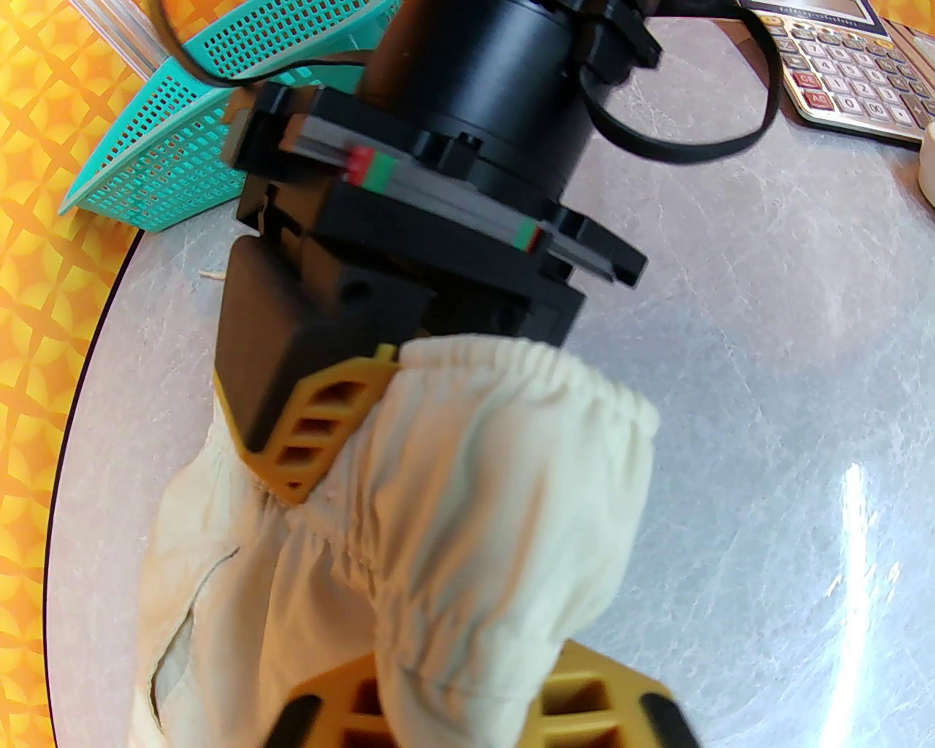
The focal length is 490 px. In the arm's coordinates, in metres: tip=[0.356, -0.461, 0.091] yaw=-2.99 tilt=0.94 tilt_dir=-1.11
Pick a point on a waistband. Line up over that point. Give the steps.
Waistband: pixel (475, 512)
Where the gripper would land: (527, 602)
Offset right in the image ≈ 0.019 m (measured in the arm's xy plane; from this camera angle, the point appears left of the landing spot)
Offset up in the image ≈ 0.014 m
Image right, in the arm's axes = (cos(yaw), sin(yaw)) = (cos(-2.99), sin(-2.99)) = (-0.989, -0.151)
Image up, in the arm's axes = (-sin(yaw), cos(yaw)) = (0.151, -0.989)
Move = offset right × image right + offset up × image up = 0.019 × (-0.989, -0.151) + 0.014 × (0.151, -0.989) = (-0.017, -0.017) m
New position = tip + move = (0.356, -0.461) + (-0.017, -0.017) = (0.339, -0.478) m
Length of the move = √((-0.017)² + (-0.017)²) = 0.024 m
Already lined up (within 0.02 m)? 0.024 ≥ 0.02, so no
